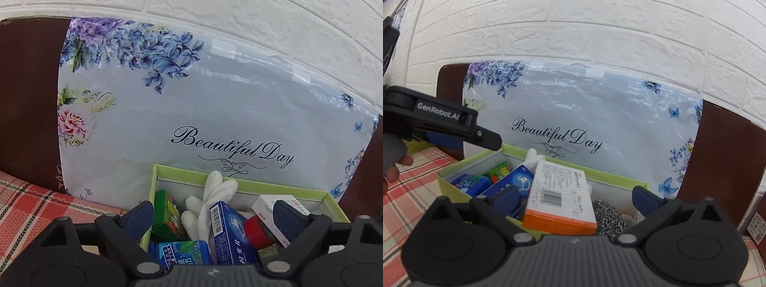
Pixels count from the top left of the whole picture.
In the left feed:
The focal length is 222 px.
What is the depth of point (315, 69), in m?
0.276
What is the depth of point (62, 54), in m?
0.198
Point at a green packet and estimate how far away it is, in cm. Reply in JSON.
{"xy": [167, 216], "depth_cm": 24.2}
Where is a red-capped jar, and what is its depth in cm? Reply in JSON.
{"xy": [258, 230], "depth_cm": 23.0}
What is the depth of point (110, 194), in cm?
29.5
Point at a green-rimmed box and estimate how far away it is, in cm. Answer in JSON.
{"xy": [246, 182], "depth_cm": 29.3}
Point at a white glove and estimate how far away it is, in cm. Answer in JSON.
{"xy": [212, 195], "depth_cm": 26.1}
